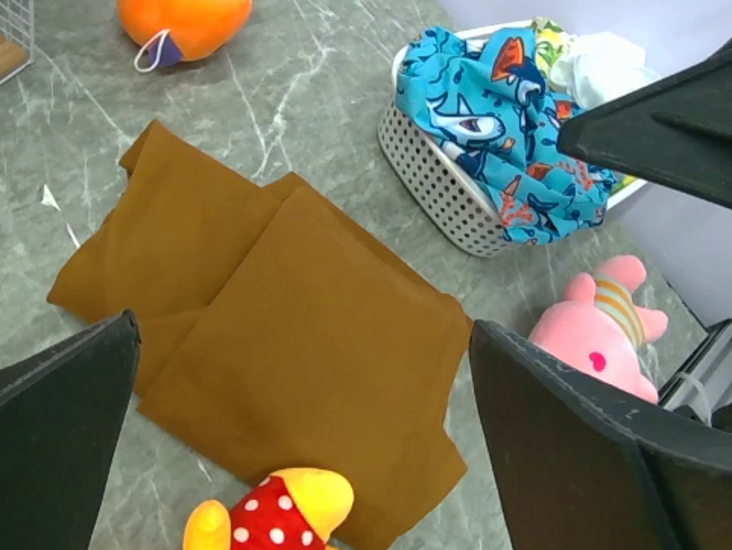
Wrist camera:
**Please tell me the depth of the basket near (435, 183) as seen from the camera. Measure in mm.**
about 567mm

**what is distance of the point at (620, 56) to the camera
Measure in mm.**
about 695mm

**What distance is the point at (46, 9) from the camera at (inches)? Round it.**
about 20in

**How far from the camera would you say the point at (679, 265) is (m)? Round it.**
about 0.79m

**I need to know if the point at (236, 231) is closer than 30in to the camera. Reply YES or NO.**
YES

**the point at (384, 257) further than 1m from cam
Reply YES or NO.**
NO

